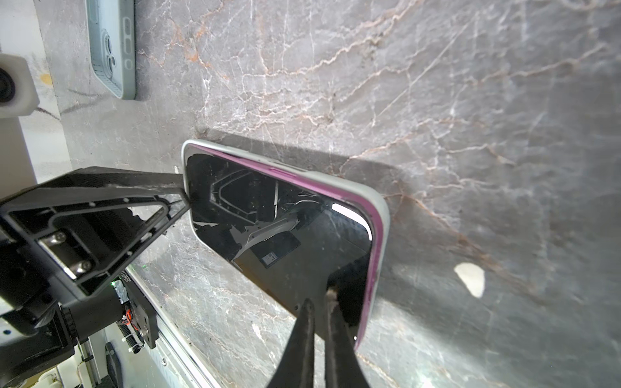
Q1. distance camera the pale grey phone case seen at (381, 208)
[1] 0.09 m [2] 0.06 m
A1. 1

Q2. distance camera the spot at (236, 344)
[1] 0.20 m [2] 0.39 m [3] 0.28 m
A2. 1

Q3. distance camera the empty blue-grey case seen at (112, 50)
[1] 0.22 m [2] 0.15 m
A3. 1

Q4. distance camera the spot at (193, 60)
[1] 0.11 m [2] 0.15 m
A4. 2

Q5. distance camera the spot at (326, 156)
[1] 0.21 m [2] 0.11 m
A5. 2

Q6. distance camera the spot at (391, 139)
[1] 0.05 m [2] 0.09 m
A6. 2

